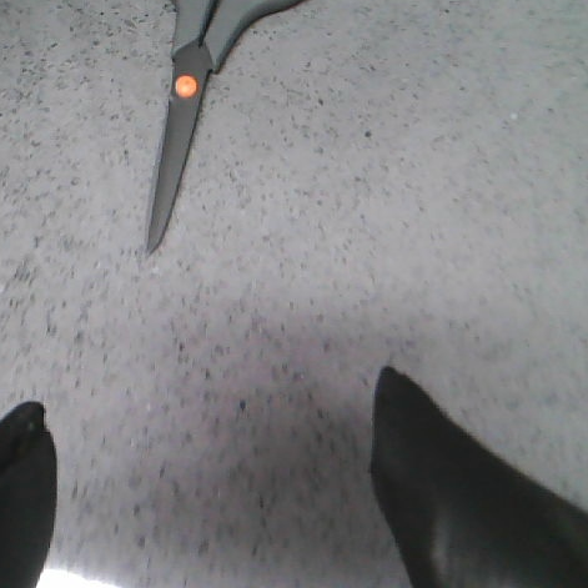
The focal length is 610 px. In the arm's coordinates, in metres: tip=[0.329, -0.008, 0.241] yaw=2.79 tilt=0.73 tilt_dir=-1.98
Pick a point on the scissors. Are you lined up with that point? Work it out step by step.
Scissors: at (214, 16)
Spot straight below the gripper: (203, 478)
Error right in the image ≈ 0.007 m
Error up in the image ≈ 0.209 m
Image right, in the arm's axes = (cos(yaw), sin(yaw)) = (cos(2.79), sin(2.79)) = (-0.939, 0.344)
Image up, in the arm's axes = (-sin(yaw), cos(yaw)) = (-0.344, -0.939)
Move = error right * image right + error up * image up = 0.007 * (-0.939, 0.344) + 0.209 * (-0.344, -0.939) = (-0.078, -0.194) m
New position = tip + move = (0.329, -0.008) + (-0.078, -0.194) = (0.251, -0.202) m
Length of the move = sqrt((-0.078)^2 + (-0.194)^2) = 0.209 m
Lined up (within 0.02 m)? 0.209 >= 0.02, so no
